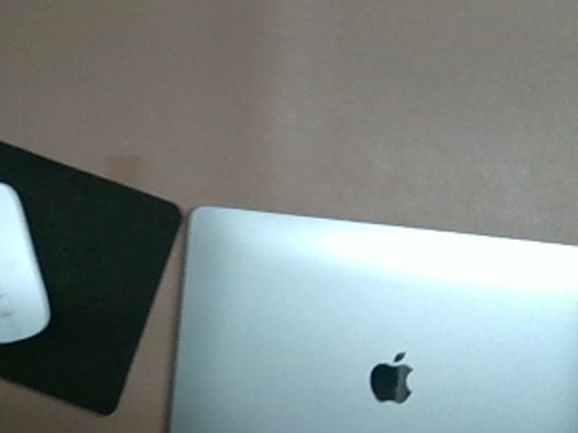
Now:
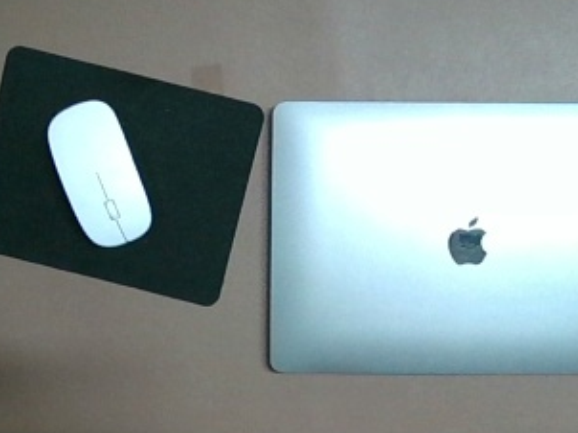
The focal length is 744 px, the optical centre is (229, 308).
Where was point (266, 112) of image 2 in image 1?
[185, 213]
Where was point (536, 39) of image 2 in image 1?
[487, 164]
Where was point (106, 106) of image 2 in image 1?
[10, 189]
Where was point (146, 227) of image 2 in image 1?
[41, 326]
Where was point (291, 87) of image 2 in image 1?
[216, 189]
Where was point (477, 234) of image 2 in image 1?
[403, 371]
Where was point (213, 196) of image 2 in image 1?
[119, 299]
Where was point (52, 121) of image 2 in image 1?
out of view
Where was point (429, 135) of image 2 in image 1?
[360, 257]
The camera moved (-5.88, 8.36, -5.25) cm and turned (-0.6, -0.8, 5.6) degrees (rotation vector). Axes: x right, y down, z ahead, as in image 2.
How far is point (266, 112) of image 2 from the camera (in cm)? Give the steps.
In image 1: (185, 213)
Lens distortion: small
Without the rotation = (185, 213) rotated by (0.6, 0.8, -5.6) degrees = (186, 209)
Shift in y = 209 − 112 = 97 px
Pixels from centre = 209 − 308 = -99 px
Depth = (focal length × move down − pixels from centre × move ahead) ÷ shift = (744 × 8.36 − (-99) × (-5.25)) ÷ 97 = (6219.84 − 519.75) ÷ 97 = 5700.09 ÷ 97 = 58.8 cm
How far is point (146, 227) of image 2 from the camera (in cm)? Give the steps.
In image 1: (41, 326)
Lens distortion: small
Without the rotation = (41, 326) rotated by (0.6, 0.8, -5.6) degrees = (54, 336)
Shift in y = 336 − 227 = 109 px
Pixels from centre = 336 − 308 = 28 px
Depth = (focal length × move down − pixels from centre × move ahead) ÷ shift = (744 × 8.36 − 28 × (-5.25)) ÷ 109 = (6219.84 − (-147)) ÷ 109 = 6366.84 ÷ 109 = 58.4 cm
